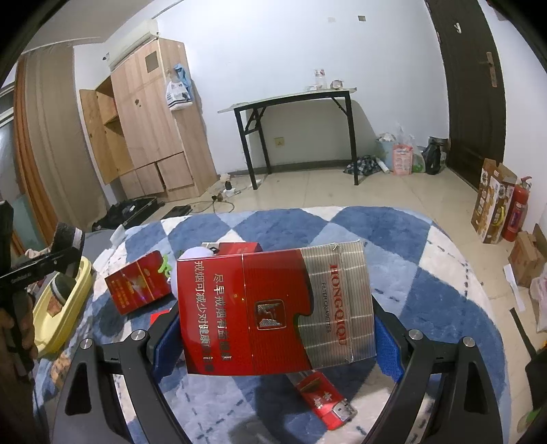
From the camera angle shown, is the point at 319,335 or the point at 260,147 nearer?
the point at 319,335

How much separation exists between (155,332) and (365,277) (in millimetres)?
93

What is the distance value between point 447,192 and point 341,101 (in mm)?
1111

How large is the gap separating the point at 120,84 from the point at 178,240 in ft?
7.700

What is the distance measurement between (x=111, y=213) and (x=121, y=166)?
632 mm

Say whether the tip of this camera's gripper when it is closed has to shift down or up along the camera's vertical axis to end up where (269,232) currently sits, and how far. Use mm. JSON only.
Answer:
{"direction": "up", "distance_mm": 46}

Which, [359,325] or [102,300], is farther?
[102,300]

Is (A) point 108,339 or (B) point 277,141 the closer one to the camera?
(A) point 108,339

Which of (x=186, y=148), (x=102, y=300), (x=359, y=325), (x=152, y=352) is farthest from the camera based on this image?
(x=186, y=148)

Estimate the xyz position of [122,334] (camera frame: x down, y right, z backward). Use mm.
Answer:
(153, -234, -255)

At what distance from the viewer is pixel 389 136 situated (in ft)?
4.878

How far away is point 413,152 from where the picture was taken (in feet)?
4.628

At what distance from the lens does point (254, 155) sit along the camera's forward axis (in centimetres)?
205.0

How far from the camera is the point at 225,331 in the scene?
84 millimetres

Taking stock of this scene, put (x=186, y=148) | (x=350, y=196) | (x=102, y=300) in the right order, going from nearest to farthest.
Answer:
(x=102, y=300), (x=350, y=196), (x=186, y=148)

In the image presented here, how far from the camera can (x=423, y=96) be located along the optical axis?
1.189 meters

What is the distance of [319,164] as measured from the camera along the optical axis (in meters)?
1.933

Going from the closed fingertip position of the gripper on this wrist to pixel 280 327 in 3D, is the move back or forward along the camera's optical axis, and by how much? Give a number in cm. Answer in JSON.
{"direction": "back", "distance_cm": 4.5}

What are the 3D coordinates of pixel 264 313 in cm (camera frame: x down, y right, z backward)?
(3.1, -0.3, -8.6)

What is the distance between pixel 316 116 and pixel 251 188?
2.932 ft

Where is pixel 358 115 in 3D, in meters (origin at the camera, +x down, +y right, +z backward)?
(-1.068, 0.759, -1.538)

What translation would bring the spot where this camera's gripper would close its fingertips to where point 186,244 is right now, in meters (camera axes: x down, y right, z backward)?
(-0.024, -0.163, -0.261)

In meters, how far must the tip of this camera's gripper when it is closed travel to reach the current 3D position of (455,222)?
1.377

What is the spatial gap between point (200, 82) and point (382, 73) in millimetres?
1702

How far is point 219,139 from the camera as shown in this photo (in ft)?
6.629

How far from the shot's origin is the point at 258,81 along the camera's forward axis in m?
1.554

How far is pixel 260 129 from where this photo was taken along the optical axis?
1865mm
